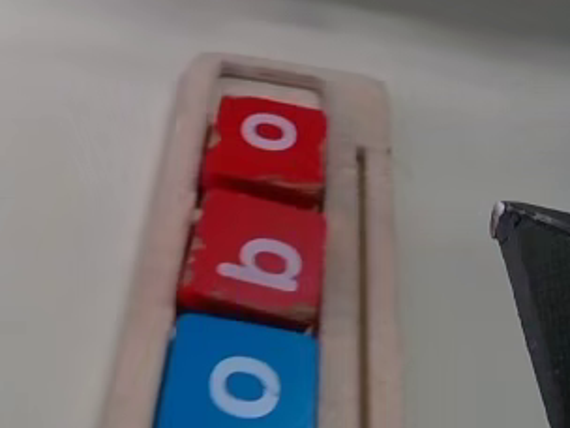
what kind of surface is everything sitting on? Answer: it's a plain, pale off-white or greyish surface.
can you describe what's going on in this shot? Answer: a pale wooden holder contains a column of lettered blocks, two red and one blue, with white letters on them. the holder has a narrow groove running along its right side. a dark gripper finger pokes in from the right edge.
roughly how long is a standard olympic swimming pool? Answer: 50 metres
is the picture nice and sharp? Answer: no, it's a bit blurry
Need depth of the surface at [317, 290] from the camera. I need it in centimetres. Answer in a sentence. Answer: It's about 17.1 centimeters away.
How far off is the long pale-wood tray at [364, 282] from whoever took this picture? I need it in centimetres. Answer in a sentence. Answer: It's about 18.3 centimeters away.
